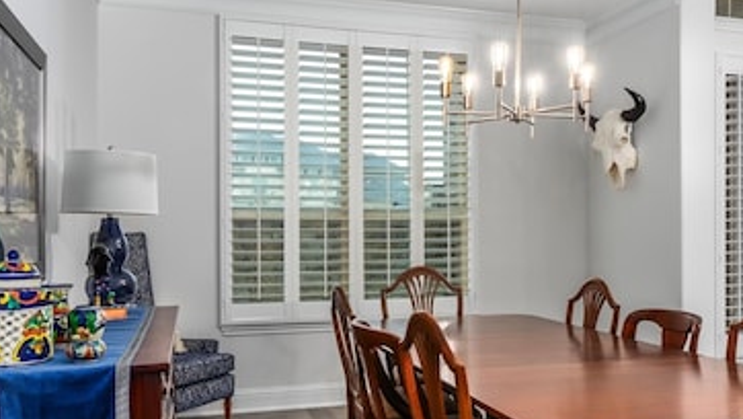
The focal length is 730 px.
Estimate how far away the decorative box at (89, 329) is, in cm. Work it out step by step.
Endpoints: (87, 305), (87, 359)
Actual size ≈ 15.3 cm
Apparent size = 359 - 305 = 54 px
Distance from the camera = focal length × actual size / apparent size = 730 × 15.3 / 54 = 206.8 cm
